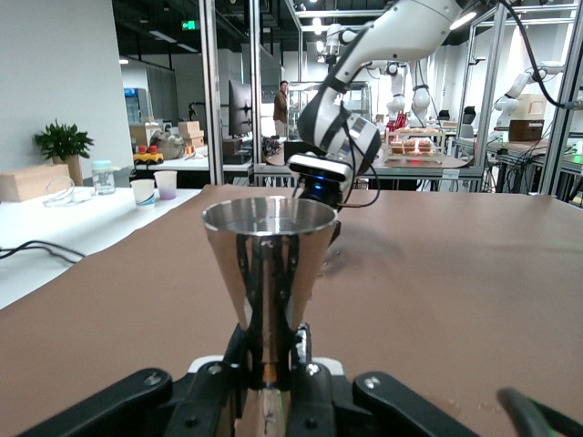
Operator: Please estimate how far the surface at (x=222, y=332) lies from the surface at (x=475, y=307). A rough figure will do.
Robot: 14 inches
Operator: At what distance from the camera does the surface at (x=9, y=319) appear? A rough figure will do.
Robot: 19 inches
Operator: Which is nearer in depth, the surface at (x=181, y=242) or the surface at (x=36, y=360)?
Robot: the surface at (x=36, y=360)
